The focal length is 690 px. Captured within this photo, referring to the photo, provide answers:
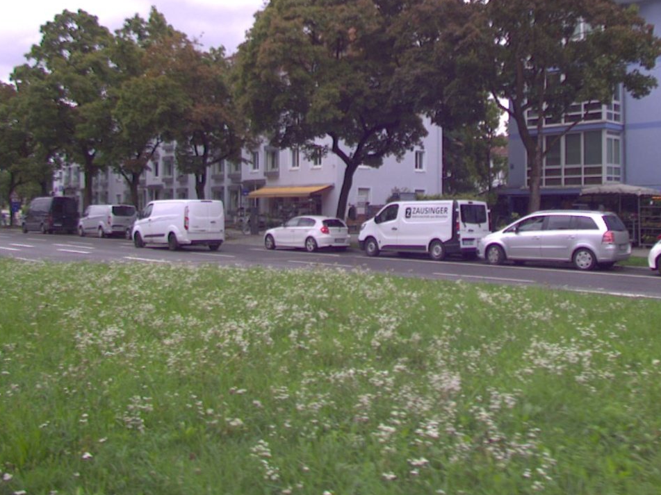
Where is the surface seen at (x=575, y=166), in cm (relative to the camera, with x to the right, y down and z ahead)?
(1085, -345, 2977)

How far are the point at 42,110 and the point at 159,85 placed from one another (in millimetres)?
18987

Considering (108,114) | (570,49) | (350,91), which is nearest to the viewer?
(570,49)

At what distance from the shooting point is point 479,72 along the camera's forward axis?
22914 millimetres

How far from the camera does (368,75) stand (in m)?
26.5

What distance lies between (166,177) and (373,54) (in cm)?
3829

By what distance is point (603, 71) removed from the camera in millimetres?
22077

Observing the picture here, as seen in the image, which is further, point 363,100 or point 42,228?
point 42,228

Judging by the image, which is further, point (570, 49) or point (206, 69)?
point (206, 69)

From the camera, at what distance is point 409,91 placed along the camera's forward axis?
23923mm

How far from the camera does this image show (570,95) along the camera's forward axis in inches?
955

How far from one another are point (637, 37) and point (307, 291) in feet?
51.9

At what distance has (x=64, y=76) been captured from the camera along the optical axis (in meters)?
43.0

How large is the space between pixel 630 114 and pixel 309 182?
74.0 ft

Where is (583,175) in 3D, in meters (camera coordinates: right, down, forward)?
(11.13, -3.04, 29.48)

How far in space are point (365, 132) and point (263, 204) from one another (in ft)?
68.2

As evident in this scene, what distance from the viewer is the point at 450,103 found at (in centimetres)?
2853

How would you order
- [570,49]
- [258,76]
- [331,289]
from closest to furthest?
1. [331,289]
2. [570,49]
3. [258,76]

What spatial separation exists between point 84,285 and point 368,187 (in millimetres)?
36140

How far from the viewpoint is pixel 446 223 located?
21.7m

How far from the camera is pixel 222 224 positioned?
2643 cm

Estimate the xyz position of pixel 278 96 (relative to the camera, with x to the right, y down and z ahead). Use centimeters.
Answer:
(-202, -581, 2720)
